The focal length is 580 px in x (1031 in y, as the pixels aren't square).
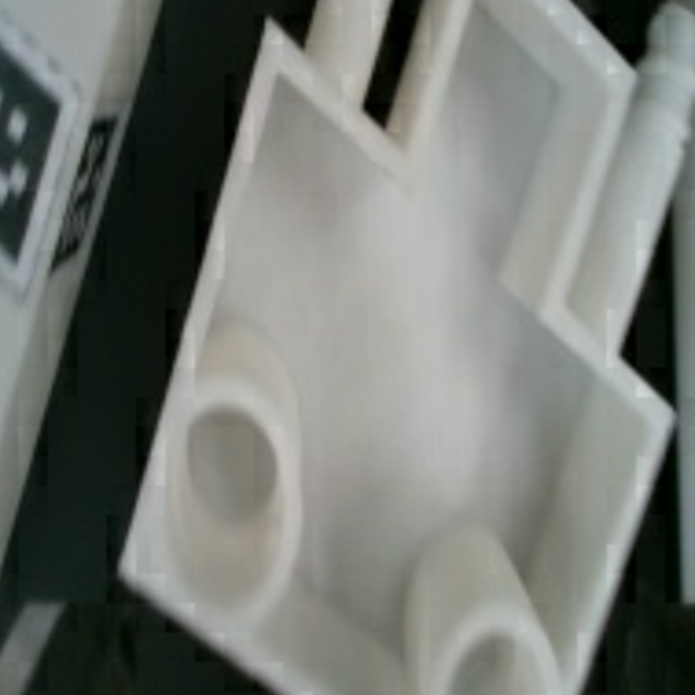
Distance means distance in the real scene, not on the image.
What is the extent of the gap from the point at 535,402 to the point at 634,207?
0.119 feet

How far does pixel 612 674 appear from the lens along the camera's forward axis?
0.565 ft

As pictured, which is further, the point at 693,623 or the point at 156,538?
the point at 156,538

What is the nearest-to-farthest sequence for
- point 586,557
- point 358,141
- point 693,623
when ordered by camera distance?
point 693,623
point 358,141
point 586,557

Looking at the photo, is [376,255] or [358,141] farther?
[376,255]

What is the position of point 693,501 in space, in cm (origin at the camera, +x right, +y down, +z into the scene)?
(9.5, 2.4, 16.0)

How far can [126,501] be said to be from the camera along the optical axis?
15.0cm

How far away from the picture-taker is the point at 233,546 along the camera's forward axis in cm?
14.0

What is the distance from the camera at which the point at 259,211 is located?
14.2cm

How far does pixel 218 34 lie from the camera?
138mm

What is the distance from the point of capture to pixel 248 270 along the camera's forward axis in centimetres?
14.3

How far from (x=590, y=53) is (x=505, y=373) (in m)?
0.051

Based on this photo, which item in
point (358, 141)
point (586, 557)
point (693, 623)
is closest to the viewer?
point (693, 623)

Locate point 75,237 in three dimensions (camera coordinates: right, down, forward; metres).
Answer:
(-0.060, -0.014, 0.128)

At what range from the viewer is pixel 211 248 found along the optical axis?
0.115 m

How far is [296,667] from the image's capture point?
131 millimetres

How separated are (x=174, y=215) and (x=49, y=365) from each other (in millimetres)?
35

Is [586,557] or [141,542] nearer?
[141,542]

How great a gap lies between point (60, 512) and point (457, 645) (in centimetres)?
10.0

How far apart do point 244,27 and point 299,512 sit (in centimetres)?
6.6

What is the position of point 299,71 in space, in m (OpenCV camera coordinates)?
(-0.009, -0.030, 0.113)

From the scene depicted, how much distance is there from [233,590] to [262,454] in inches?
0.97

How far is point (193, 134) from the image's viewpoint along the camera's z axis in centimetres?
14.0
